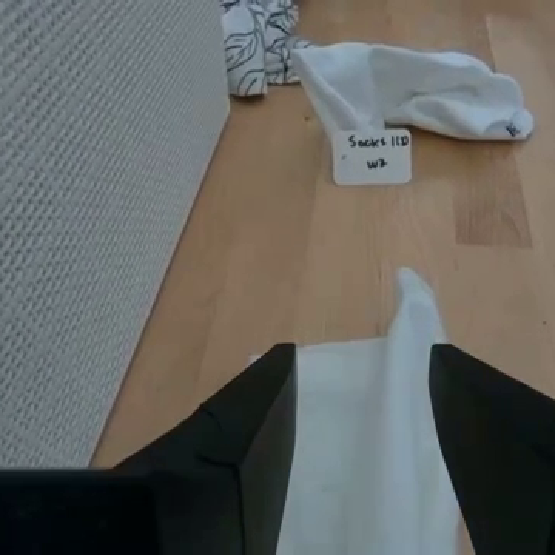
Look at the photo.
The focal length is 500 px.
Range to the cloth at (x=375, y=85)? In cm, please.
roughly 32.2 centimetres
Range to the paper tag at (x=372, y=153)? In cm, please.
roughly 31.4 centimetres
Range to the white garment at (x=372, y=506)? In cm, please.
roughly 19.0 centimetres
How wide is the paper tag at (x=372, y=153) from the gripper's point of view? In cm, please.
roughly 3.3 centimetres
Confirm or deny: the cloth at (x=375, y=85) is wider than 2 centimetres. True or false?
true
